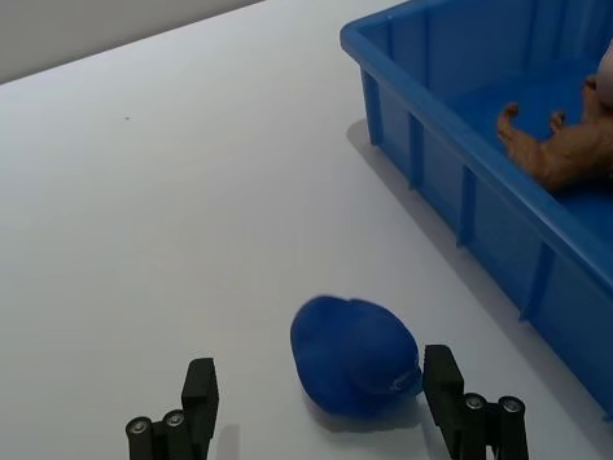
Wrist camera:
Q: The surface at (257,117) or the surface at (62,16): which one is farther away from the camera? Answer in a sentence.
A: The surface at (62,16) is further away.
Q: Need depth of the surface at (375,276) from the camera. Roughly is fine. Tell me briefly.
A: Roughly 25 cm from the viewpoint.
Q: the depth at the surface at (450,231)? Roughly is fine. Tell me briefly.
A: Roughly 26 cm.
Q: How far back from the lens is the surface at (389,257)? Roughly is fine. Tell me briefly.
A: Somewhere near 25 cm.
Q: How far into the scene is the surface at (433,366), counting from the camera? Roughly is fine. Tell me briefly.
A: Looks like 17 cm.
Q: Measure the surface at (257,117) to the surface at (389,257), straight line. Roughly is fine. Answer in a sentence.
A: The distance is about 15 cm.
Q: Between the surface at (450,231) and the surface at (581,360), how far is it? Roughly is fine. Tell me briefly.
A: Roughly 9 cm in a straight line.
